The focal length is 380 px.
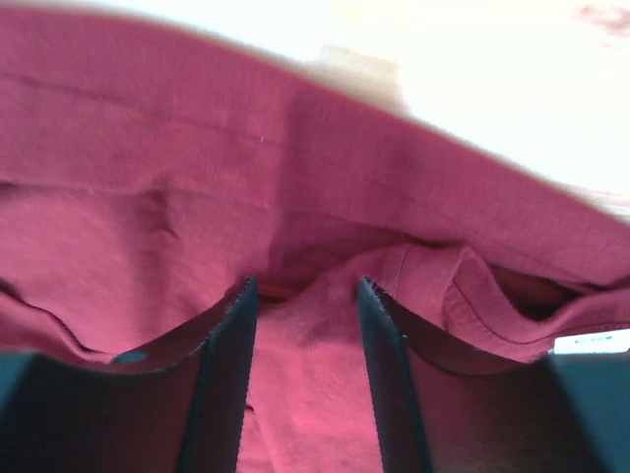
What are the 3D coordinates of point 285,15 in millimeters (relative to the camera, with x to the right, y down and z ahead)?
(-8, -70, 120)

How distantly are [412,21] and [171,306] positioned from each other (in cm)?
14.2

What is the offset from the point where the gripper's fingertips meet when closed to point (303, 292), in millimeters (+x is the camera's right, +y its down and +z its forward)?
(-2, 2, 1)

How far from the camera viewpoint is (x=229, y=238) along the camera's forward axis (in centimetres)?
14.5

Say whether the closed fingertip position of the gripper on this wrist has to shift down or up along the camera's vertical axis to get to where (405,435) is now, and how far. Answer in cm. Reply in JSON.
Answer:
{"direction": "down", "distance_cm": 2.2}

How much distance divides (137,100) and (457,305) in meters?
0.136

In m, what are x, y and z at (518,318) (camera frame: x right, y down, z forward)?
(0.077, 0.031, 0.141)

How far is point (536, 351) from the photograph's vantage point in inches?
5.83

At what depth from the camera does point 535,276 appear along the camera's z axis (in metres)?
0.144

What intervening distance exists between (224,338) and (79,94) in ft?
0.315

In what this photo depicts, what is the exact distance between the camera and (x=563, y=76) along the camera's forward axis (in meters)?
0.121

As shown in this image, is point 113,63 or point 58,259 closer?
point 113,63

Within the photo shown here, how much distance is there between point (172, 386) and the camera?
0.203 feet

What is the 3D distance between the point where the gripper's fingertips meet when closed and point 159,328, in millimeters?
72

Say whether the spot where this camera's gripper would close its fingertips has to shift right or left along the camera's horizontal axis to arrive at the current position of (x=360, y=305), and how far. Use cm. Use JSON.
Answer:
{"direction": "right", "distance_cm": 2.1}

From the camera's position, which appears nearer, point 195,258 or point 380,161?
point 380,161

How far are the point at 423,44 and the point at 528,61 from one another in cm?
3.4

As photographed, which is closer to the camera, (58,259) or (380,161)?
(380,161)

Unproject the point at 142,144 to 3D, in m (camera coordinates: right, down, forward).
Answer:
(-0.058, -0.031, 0.130)

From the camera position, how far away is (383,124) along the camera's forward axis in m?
0.127

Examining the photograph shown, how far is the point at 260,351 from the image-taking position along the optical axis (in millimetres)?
164

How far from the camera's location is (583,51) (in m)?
0.117

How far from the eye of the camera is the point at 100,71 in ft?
0.400

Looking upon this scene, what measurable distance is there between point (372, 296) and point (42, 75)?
13.0 centimetres

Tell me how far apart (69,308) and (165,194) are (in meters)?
0.078
